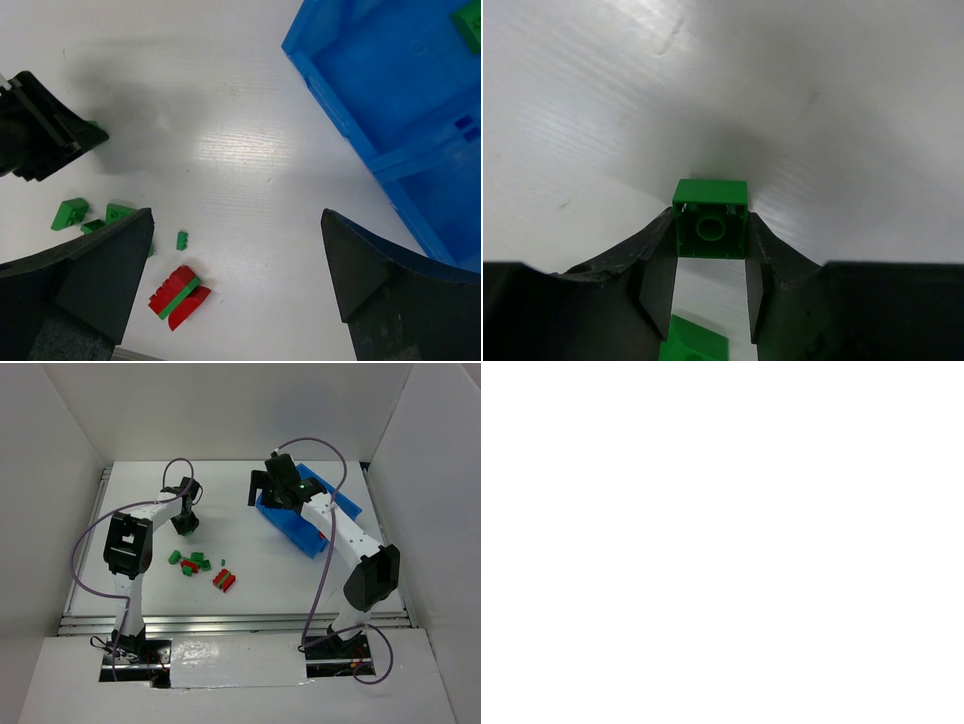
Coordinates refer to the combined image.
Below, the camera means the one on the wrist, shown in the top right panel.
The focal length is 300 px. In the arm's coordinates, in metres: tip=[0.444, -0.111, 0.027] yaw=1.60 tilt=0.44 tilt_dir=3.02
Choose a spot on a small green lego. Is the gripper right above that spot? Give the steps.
Small green lego: at (710, 197)
Going straight down, the gripper lands at: (711, 216)
Offset right in the image ≈ 0.000 m
Offset up in the image ≈ 0.018 m
Image right, in the arm's axes = (cos(yaw), sin(yaw)) = (cos(1.60), sin(1.60)) = (-0.029, 1.000)
Image up, in the arm's axes = (-sin(yaw), cos(yaw)) = (-1.000, -0.029)
Move = offset right × image right + offset up × image up = 0.000 × (-0.029, 1.000) + 0.018 × (-1.000, -0.029) = (-0.018, -0.001) m
Goal = tip + move = (0.444, -0.111) + (-0.018, -0.001) = (0.426, -0.112) m
Distance to move = √((-0.018)² + (-0.001)²) = 0.018 m
Lined up (within 0.02 m)? 0.018 < 0.02, so yes
